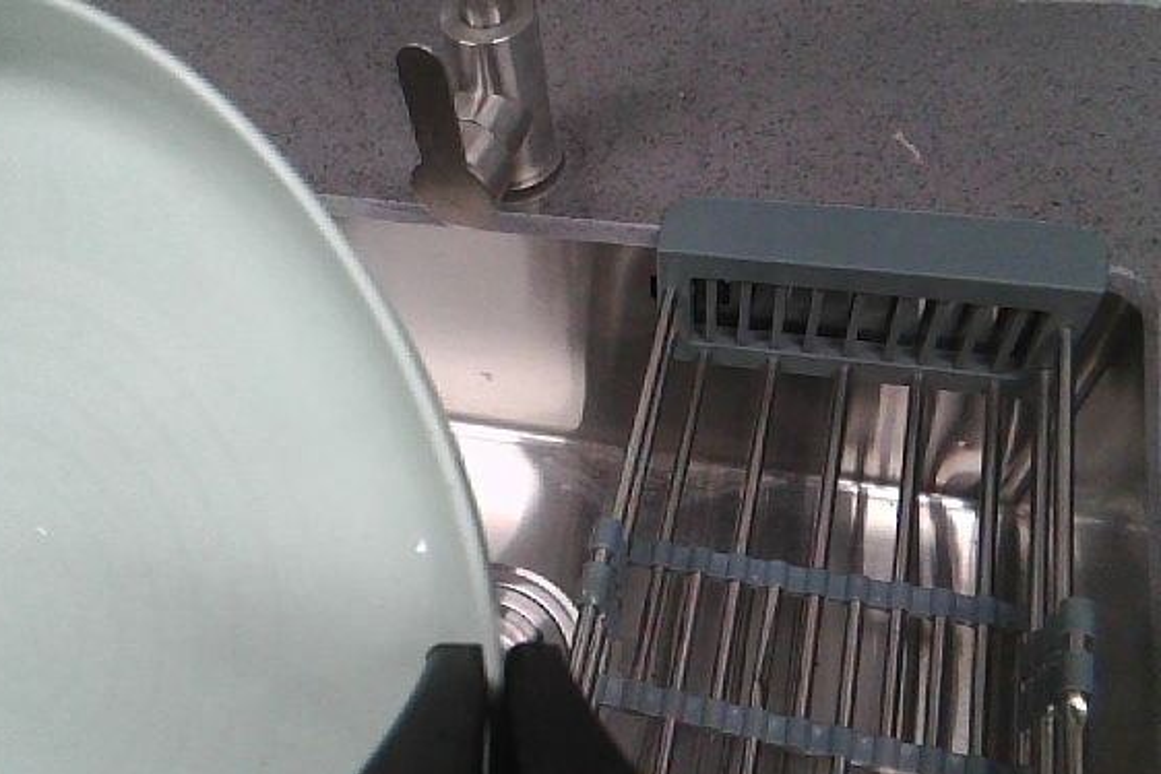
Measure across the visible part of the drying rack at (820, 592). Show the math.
Actual size ≈ 18.4 cm
Edges: (583, 585), (1089, 602)
Apparent size = √((1089 − 583)² + (602 − 585)²) = 506 px
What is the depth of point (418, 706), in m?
0.097
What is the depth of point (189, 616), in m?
0.160
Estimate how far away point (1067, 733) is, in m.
0.353
